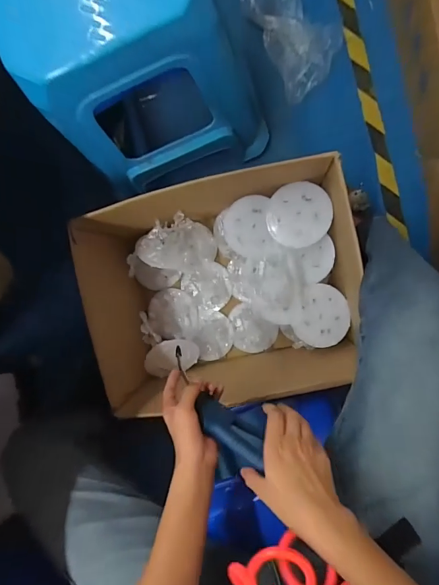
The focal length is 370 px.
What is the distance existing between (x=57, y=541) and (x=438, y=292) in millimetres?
588

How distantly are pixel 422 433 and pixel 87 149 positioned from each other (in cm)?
67.3

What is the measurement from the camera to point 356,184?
95.9cm

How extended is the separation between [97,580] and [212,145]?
0.776m

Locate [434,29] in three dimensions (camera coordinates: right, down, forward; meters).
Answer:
(0.441, -0.541, 0.771)

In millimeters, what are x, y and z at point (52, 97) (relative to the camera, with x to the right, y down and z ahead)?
(-240, -279, 537)

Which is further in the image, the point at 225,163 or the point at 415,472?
the point at 225,163

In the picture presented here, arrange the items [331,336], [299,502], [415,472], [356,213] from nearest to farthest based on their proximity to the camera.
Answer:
1. [299,502]
2. [415,472]
3. [331,336]
4. [356,213]

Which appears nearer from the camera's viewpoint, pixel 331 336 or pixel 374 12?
pixel 331 336

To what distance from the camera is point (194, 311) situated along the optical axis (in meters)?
0.959

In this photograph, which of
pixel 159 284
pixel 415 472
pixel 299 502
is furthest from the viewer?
pixel 159 284

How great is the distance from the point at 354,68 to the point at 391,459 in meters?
0.917

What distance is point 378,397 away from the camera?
0.471 metres

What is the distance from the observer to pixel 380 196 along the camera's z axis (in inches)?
37.76

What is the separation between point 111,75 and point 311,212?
16.94 inches

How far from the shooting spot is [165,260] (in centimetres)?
89.5

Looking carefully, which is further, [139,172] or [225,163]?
[225,163]

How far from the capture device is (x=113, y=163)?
739 mm

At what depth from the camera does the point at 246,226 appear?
0.830 metres

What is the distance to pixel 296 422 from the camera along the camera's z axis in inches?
17.02

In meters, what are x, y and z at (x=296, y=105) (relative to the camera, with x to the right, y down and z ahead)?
(0.196, -0.476, 0.956)

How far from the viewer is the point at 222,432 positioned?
17.83 inches

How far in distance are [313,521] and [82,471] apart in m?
0.355
